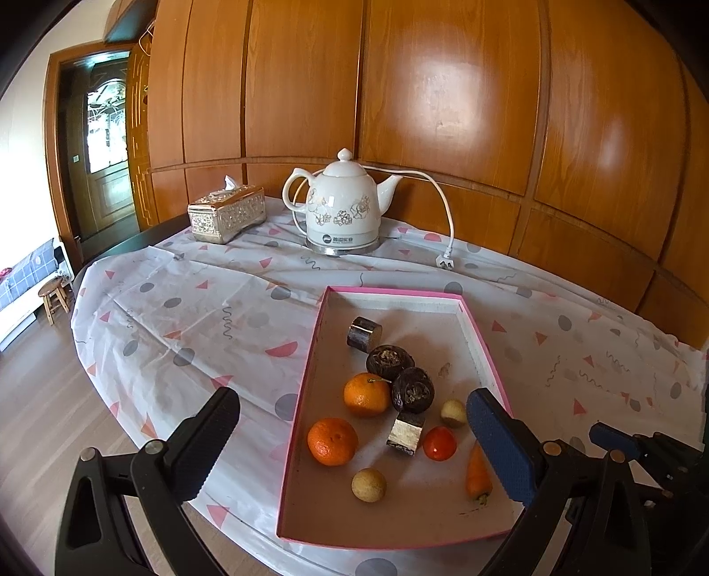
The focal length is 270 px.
1. Tell me the distance from the viewpoint to the pink-rimmed tray @ x=482, y=349.
[1] 28.3 cm [2] 47.6 cm
[1]
2. How far are the carrot @ x=477, y=476 and the pink-rimmed tray @ x=482, y=349 from each other?
[1] 7.6 cm [2] 15.0 cm
[2]
3. What's the distance between point x=548, y=284 and the tomato @ x=439, y=444?
[1] 11.5 cm [2] 45.2 cm [3] 22.8 cm [4] 5.8 cm
[2]
4. Depth to the tomato @ x=439, y=444, please.
[1] 8.9 cm [2] 19.4 cm
[2]
